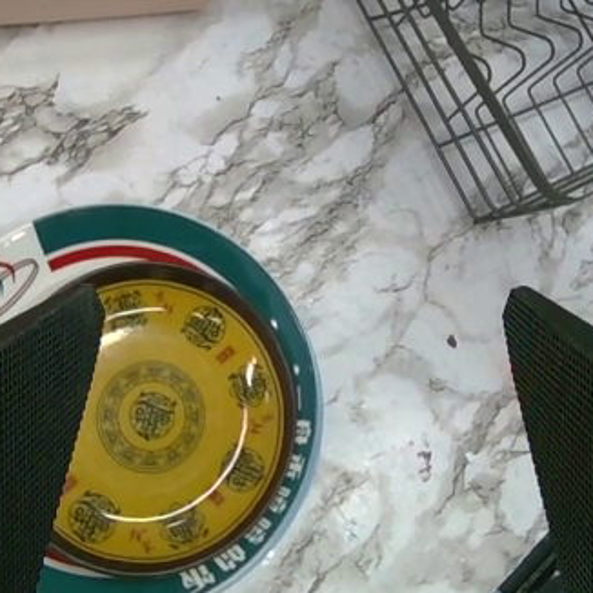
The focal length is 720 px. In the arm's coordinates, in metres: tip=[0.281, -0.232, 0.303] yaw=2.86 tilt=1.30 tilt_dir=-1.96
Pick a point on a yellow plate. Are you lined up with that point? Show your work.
Yellow plate: at (155, 424)
Where the gripper would land if lowered vertically: (144, 426)
Error right in the picture ≈ 0.006 m
Error up in the picture ≈ 0.002 m
Picture right, in the arm's axes = (cos(yaw), sin(yaw)) = (cos(2.86), sin(2.86)) = (-0.961, 0.278)
Picture up, in the arm's axes = (-sin(yaw), cos(yaw)) = (-0.278, -0.961)
Move = error right × picture right + error up × picture up = 0.006 × (-0.961, 0.278) + 0.002 × (-0.278, -0.961) = (-0.006, 0.000) m
Goal = tip + move = (0.281, -0.232) + (-0.006, 0.000) = (0.275, -0.232) m
Length of the move = √((-0.006)² + 0.000²) = 0.006 m
Lined up (within 0.02 m)? 0.006 < 0.02, so yes
